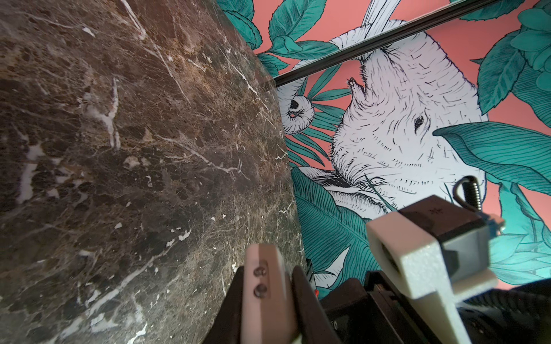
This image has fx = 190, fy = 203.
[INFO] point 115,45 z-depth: 21 centimeters.
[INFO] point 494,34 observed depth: 62 centimeters.
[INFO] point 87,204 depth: 16 centimeters.
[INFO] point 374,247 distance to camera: 12 centimeters.
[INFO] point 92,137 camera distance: 17 centimeters.
